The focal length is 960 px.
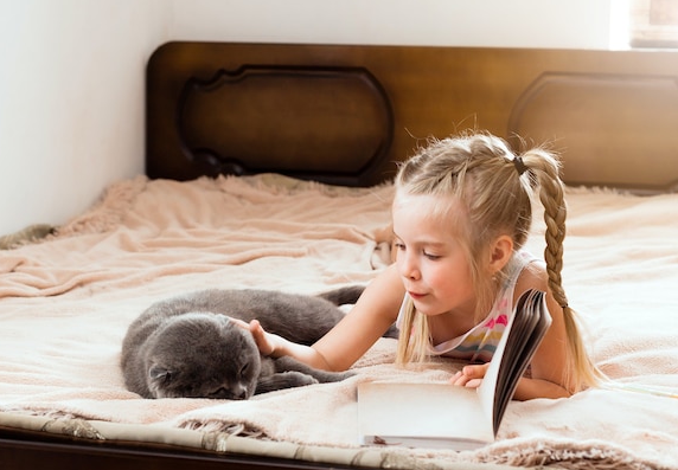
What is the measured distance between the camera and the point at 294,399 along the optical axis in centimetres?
135

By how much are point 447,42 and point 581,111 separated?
0.51 metres

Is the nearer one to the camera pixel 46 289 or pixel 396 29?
pixel 46 289

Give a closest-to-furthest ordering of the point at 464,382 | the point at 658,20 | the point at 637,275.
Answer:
1. the point at 464,382
2. the point at 637,275
3. the point at 658,20

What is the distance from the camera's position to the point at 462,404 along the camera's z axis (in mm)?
1305

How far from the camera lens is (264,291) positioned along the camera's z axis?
1796 mm

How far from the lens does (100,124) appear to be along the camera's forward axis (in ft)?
9.98

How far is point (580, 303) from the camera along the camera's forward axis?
6.51 feet

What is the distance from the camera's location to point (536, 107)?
3140mm

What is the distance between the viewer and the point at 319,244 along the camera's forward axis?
2598 mm

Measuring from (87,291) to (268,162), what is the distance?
4.08 ft

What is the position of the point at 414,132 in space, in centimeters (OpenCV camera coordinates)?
(25, -34, 320)

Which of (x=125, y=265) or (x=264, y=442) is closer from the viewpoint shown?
(x=264, y=442)

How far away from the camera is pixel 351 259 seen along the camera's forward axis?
8.08ft

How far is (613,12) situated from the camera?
3.22 metres

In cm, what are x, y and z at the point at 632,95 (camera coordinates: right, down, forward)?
(94, -45, 307)

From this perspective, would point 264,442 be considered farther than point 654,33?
No

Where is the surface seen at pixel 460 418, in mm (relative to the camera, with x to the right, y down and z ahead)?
(159, 240, 1250)

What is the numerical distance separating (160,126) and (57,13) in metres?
0.71

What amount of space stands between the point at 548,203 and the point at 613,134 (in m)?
1.84

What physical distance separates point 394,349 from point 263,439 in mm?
559

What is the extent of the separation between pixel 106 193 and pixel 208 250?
2.15 ft

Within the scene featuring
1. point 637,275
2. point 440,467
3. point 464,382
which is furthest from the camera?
point 637,275
